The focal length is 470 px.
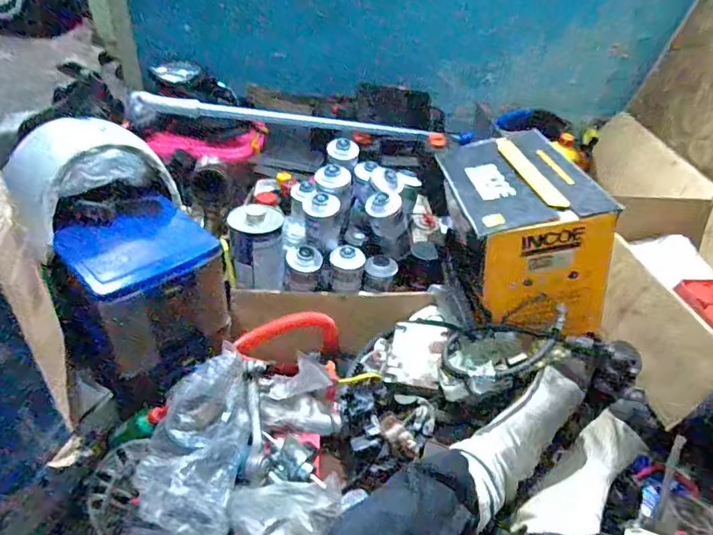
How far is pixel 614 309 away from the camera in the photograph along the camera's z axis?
78.9 cm

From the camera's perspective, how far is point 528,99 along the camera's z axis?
1292 mm

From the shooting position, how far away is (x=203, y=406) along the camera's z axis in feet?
2.110

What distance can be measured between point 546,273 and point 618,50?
2.914ft

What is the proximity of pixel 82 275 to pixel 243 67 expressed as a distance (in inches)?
29.97

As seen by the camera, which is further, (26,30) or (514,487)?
(26,30)

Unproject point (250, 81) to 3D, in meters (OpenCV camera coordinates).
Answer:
(-0.264, -0.460, 1.169)

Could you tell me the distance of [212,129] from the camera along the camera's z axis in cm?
106.1

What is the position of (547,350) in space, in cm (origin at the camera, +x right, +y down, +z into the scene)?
(27.2, 11.8, 67.9)

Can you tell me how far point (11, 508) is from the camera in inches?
21.96

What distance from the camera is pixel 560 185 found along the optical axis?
71.8 cm

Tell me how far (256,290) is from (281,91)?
0.571 metres

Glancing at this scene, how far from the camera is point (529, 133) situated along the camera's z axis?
872 millimetres

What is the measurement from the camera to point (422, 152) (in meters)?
1.106

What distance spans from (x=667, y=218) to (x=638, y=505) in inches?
24.70

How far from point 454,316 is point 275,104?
701 millimetres

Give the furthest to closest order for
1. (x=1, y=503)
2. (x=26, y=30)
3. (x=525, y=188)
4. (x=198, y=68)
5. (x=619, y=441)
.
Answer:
(x=26, y=30)
(x=198, y=68)
(x=525, y=188)
(x=619, y=441)
(x=1, y=503)

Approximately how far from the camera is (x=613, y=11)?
1201 millimetres

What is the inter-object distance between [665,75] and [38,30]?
2463mm

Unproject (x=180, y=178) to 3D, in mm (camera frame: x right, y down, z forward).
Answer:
(-377, -191, 1003)

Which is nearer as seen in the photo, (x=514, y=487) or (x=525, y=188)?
(x=514, y=487)

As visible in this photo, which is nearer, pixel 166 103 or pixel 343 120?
pixel 166 103

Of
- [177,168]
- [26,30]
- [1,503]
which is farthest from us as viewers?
[26,30]
